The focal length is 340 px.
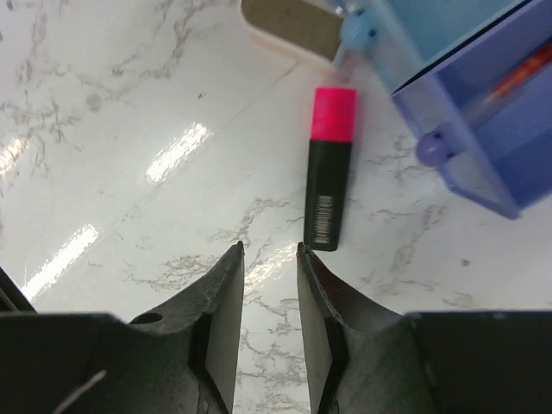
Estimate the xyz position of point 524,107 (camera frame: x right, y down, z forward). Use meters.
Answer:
(0.149, -0.060, 0.199)

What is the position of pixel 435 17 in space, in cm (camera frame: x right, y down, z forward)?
(9.6, -11.4, 20.1)

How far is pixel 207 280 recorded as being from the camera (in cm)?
10.4

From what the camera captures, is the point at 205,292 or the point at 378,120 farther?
the point at 378,120

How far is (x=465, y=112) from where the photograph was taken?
204 millimetres

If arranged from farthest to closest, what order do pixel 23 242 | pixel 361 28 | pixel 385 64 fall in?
1. pixel 23 242
2. pixel 385 64
3. pixel 361 28

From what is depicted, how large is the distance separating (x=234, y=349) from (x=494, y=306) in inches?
7.76

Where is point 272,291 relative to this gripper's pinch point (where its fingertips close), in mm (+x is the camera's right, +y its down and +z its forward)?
(0, 41, 102)

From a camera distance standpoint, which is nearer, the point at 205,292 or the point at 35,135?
the point at 205,292

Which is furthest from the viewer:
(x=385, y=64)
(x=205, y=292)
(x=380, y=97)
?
(x=380, y=97)

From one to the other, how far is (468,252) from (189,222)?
0.644ft

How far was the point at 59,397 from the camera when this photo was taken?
30 millimetres

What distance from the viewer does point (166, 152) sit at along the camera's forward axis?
247 mm

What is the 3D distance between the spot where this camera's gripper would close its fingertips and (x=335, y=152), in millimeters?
92

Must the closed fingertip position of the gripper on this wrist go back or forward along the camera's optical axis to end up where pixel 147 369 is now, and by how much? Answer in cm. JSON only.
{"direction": "back", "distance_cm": 10.2}

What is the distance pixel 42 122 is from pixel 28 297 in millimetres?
152

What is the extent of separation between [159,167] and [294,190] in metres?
0.102

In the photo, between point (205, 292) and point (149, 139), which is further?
point (149, 139)

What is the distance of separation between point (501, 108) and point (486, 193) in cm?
7.5

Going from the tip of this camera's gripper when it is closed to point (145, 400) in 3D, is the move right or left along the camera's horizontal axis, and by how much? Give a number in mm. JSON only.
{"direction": "left", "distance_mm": 16}

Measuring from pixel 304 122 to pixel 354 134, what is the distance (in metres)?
0.034

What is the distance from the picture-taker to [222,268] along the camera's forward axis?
4.56 inches

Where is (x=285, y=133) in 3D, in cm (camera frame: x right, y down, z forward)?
(0.7, -5.1, 23.0)

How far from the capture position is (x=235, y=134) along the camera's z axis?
23.6cm

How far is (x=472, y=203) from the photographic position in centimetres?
21.7

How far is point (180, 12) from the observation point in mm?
228

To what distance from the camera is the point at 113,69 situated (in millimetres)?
244
